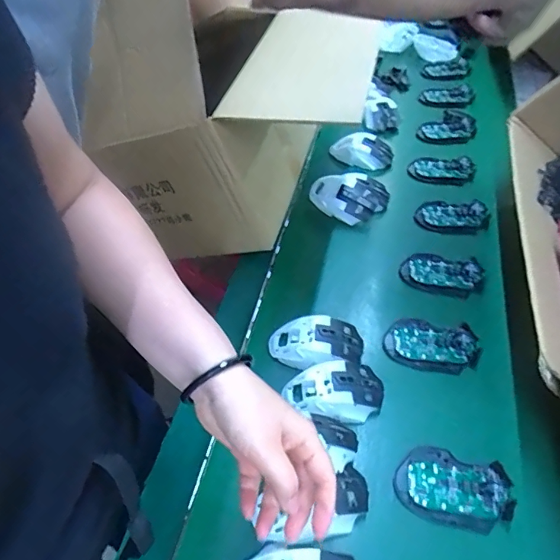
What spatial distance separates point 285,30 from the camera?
0.783 m

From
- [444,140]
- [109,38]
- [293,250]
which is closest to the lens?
[109,38]

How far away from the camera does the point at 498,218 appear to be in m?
0.740

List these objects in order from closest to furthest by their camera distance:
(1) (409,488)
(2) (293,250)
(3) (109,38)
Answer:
1. (1) (409,488)
2. (3) (109,38)
3. (2) (293,250)

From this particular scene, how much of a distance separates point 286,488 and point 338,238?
468 millimetres

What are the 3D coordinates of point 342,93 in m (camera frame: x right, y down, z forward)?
(0.100, -0.298, 0.734)

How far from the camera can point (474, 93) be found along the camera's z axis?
107.8 cm

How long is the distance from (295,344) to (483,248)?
0.360 m

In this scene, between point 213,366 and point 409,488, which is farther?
point 409,488

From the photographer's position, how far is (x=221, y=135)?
0.563 m

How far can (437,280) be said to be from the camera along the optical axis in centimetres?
66.4

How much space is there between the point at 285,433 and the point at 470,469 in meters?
0.263

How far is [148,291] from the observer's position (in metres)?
0.351

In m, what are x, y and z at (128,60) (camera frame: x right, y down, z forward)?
(-0.190, -0.276, 0.576)

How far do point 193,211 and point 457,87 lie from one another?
0.738 m

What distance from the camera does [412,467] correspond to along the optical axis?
1.598 ft

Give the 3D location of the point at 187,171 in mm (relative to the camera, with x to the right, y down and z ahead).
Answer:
(-123, -145, 614)

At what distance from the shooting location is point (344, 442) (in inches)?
18.93

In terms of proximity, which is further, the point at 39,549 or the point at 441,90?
the point at 441,90

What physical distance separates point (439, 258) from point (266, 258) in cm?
26.0

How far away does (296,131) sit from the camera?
0.828m

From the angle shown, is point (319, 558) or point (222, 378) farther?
point (319, 558)

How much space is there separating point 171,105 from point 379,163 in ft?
1.419
